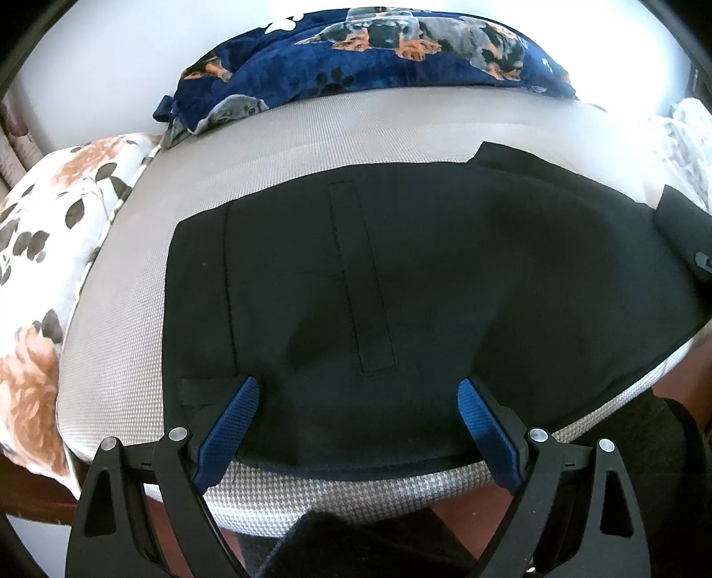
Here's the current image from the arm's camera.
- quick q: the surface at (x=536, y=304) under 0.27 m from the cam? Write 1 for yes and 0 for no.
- 1
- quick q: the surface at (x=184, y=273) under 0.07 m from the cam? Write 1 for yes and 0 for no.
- 0
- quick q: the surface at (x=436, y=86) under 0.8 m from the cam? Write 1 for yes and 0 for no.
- 1
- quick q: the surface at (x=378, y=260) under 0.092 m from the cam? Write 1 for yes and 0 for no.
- 0
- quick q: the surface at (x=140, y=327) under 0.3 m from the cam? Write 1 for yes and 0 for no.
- 1
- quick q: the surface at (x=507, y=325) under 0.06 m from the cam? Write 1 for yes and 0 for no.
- 0
